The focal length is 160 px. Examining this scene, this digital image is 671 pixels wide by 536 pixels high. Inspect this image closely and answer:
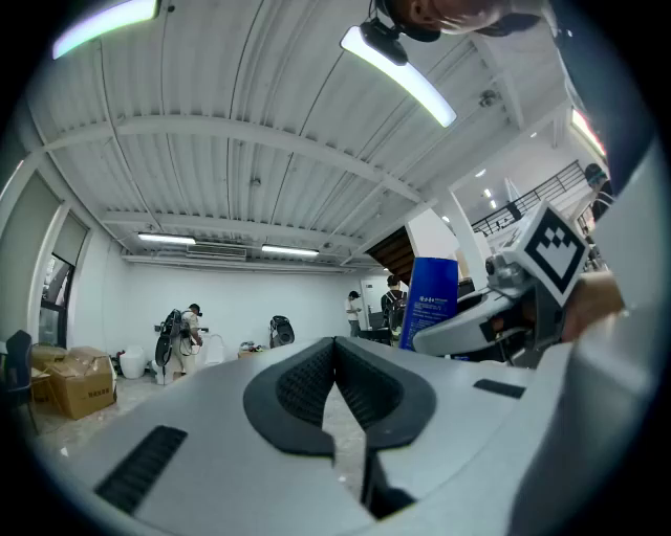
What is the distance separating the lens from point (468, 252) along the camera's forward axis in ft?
5.215

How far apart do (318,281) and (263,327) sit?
1879 millimetres

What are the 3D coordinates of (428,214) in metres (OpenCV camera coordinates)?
(2.338, -1.230, 3.430)

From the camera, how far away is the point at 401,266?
12.529ft

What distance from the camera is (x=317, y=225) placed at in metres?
2.868

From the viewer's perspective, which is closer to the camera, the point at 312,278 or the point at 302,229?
the point at 302,229

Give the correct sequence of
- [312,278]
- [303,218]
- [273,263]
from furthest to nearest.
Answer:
[312,278] → [273,263] → [303,218]

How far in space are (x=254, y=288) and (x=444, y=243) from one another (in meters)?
4.651

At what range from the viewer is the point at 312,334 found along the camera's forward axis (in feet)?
12.298

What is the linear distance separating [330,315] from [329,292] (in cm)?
65.1

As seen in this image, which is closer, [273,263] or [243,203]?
[243,203]

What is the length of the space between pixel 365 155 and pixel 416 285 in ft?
6.543

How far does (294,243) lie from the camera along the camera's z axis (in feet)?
11.108

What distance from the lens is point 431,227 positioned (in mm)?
3184

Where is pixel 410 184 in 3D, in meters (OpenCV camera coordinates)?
(1.177, -1.210, 2.107)

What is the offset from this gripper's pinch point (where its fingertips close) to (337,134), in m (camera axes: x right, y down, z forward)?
(0.033, -1.393, 1.242)

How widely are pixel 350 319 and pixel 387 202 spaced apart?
280.8 cm

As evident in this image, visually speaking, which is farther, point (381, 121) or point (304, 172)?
point (304, 172)

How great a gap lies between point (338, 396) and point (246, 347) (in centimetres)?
205.5

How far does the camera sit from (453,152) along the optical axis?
152.5 cm

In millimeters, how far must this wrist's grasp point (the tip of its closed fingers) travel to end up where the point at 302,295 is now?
4062

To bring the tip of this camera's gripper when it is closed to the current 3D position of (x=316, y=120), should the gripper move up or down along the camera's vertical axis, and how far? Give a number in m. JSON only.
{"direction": "up", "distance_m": 1.423}

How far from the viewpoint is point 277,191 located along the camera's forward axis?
6.431ft

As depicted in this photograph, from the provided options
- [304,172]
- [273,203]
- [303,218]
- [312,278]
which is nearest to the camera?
[304,172]

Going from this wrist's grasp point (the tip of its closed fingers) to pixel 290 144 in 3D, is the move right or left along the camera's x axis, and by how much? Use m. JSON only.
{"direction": "left", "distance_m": 0.397}

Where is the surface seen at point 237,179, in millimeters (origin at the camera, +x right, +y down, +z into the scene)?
(-1189, -1054, 1644)

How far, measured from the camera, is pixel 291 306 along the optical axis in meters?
3.776
